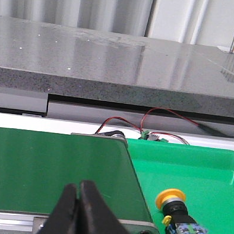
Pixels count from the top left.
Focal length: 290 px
- What's the along-axis gap between the gripper tips and the green tray near column 233, row 186?
- approximately 11.8 inches
- The green tray near column 233, row 186, left or right of the fingertips, and how much?
- 9.3 inches right
